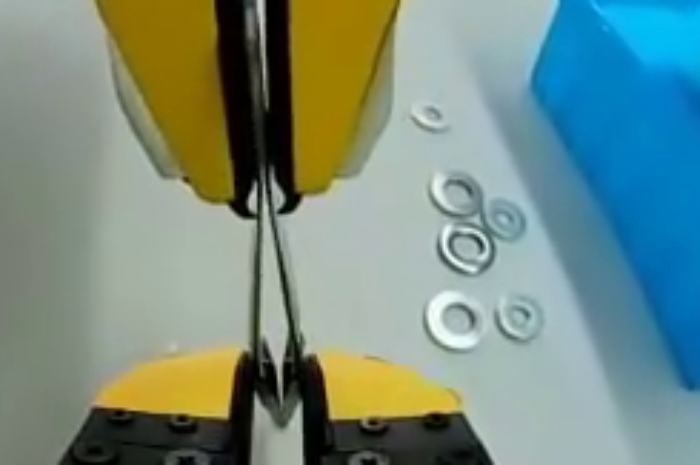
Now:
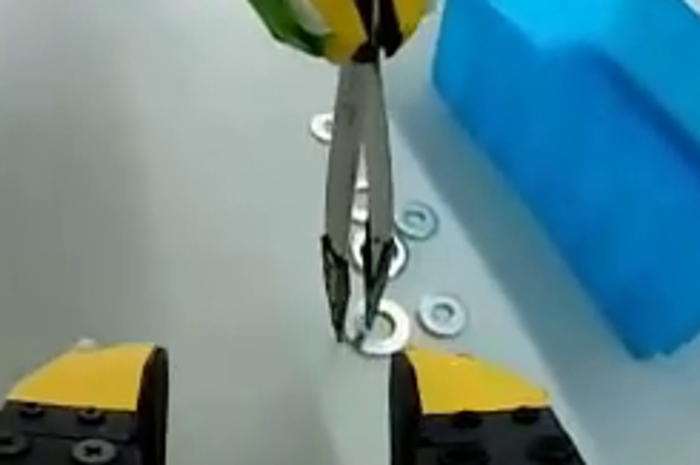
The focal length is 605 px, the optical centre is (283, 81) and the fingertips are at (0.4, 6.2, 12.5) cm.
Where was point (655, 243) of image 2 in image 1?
out of view
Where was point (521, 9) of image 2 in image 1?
[627, 25]
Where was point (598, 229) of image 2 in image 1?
[671, 256]
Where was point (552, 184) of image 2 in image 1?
[634, 204]
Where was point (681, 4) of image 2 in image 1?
out of view
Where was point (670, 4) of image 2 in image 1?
out of view
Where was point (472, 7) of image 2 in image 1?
[582, 15]
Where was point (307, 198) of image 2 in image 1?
[404, 182]
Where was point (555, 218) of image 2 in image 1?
[633, 238]
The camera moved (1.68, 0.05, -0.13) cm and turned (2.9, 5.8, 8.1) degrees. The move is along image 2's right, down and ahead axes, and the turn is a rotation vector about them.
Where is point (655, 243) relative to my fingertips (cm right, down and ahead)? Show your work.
In image 1: out of view, so can't triangulate
Depth by eye ≈ 14.2 cm
Right of the camera ≈ 10.4 cm
Down from the camera ≈ 4.6 cm
From the fingertips = (right, down, depth) − fingertips = (10.4, 4.6, 14.2) − (0.4, 6.2, 12.5) = (10.0, -1.6, 1.7) cm
Between the fingers? no
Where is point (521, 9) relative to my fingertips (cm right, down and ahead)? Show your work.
In image 1: (627, 25)
Lens distortion: too large to triangulate
Depth by eye ≈ 25.6 cm
Right of the camera ≈ 10.7 cm
Down from the camera ≈ -3.2 cm
From the fingertips = (right, down, depth) − fingertips = (10.7, -3.2, 25.6) − (0.4, 6.2, 12.5) = (10.3, -9.4, 13.1) cm
Between the fingers? no
